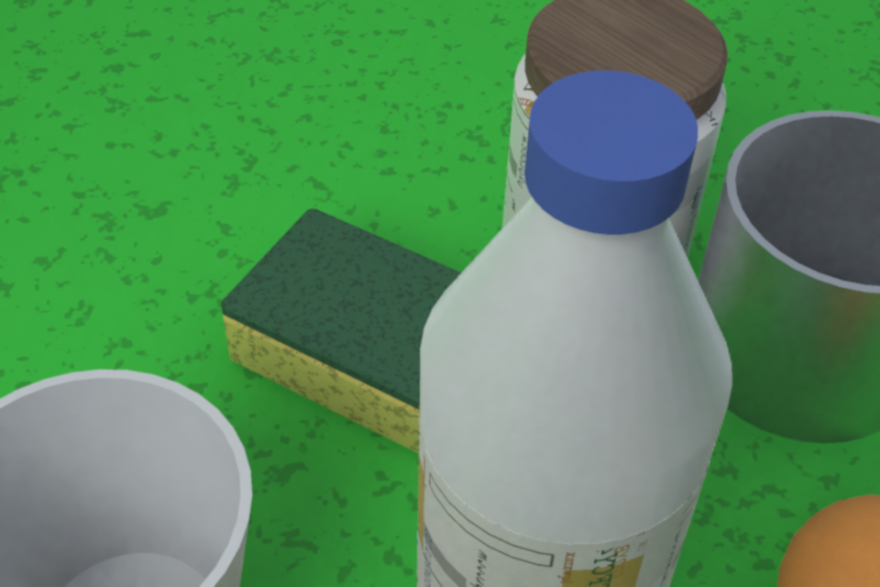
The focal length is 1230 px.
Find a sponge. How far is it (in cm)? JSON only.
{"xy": [339, 321], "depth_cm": 42.9}
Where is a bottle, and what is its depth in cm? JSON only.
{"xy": [575, 360], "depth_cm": 23.5}
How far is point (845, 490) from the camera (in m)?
0.425
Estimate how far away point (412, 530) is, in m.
0.411
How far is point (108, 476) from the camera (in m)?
0.376
